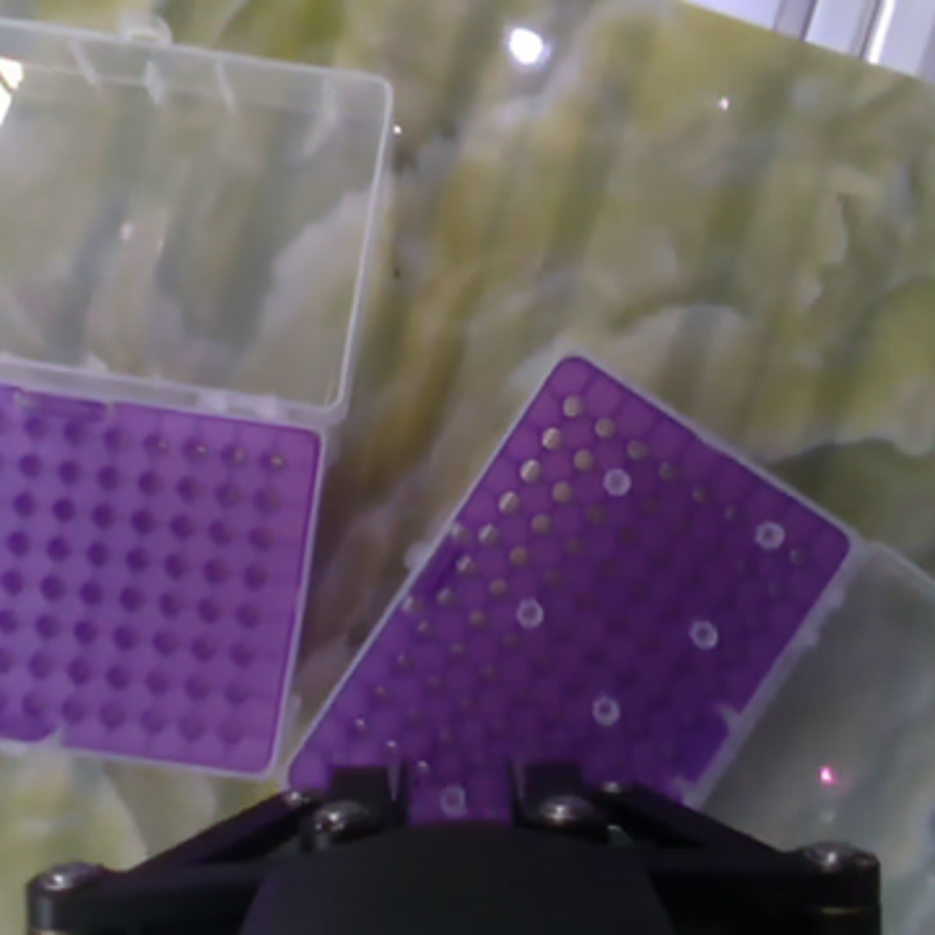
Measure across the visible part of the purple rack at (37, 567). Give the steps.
Actual span ≈ 7.9 cm
Edges: (12, 739), (62, 394)
Apparent span = √((62 − 12)² + (739 − 394)²) = 349 px
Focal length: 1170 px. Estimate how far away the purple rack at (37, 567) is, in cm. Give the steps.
Distance = focal length × actual span / apparent span = 1170 × 7.9 / 349 = 26.5 cm
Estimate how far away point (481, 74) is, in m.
0.31
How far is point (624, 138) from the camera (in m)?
0.31
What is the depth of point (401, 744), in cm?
27.0
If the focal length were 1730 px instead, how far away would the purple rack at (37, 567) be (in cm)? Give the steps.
Distance = focal length × actual span / apparent span = 1730 × 7.9 / 349 = 39.2 cm
